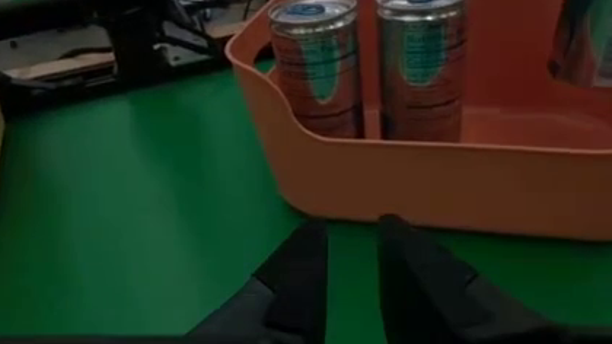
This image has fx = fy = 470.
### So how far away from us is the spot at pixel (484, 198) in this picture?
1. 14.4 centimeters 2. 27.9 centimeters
2

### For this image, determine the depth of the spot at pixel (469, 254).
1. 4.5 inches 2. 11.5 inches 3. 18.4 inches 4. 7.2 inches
2

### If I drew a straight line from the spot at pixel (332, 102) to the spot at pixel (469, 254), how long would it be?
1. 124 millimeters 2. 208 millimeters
1

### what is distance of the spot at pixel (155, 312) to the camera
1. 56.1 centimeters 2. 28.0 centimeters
2

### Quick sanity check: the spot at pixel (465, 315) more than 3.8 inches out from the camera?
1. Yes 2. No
2

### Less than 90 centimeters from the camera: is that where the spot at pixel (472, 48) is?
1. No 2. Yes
2

